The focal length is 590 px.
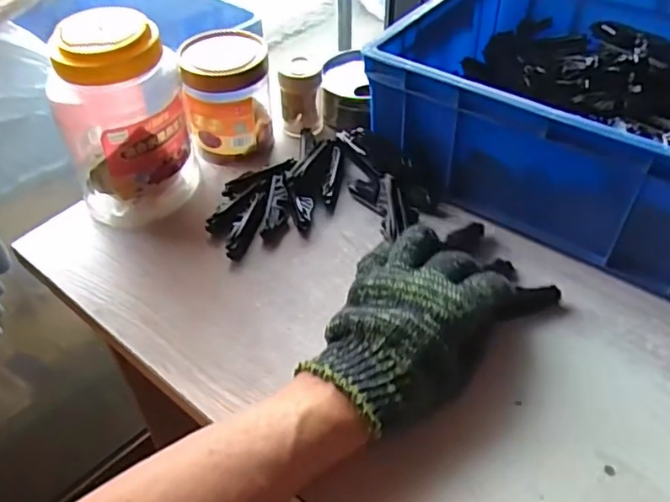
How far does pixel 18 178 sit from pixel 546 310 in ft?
3.441

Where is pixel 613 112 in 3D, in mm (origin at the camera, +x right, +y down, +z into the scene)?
(264, -132, 579)

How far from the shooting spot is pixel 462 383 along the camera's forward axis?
40.5cm

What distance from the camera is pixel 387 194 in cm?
50.6

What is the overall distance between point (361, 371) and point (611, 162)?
0.771 feet

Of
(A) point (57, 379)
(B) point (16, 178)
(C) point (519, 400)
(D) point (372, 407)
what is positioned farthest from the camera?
(A) point (57, 379)

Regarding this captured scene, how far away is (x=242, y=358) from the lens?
1.469 feet

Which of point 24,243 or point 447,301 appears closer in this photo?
point 447,301

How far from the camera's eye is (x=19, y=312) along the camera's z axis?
3.812 ft

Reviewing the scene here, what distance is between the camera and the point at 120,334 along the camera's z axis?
0.455m

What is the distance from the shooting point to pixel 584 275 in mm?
494

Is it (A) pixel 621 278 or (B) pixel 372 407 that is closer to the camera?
(B) pixel 372 407

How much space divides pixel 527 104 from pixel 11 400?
4.047 feet

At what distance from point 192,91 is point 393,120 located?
0.633 ft

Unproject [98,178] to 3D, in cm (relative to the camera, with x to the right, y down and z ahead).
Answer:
(-20.6, -6.3, 50.3)

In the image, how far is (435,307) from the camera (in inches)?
15.36

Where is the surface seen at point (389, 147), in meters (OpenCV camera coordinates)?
(0.050, -0.095, 0.546)

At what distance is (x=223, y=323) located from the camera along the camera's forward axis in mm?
473

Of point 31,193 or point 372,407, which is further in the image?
point 31,193

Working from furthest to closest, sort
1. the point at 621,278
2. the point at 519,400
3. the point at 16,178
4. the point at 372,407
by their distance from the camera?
the point at 16,178 → the point at 621,278 → the point at 519,400 → the point at 372,407

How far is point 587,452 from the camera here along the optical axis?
391 millimetres

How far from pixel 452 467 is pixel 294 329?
15.1 cm

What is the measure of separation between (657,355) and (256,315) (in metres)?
0.299
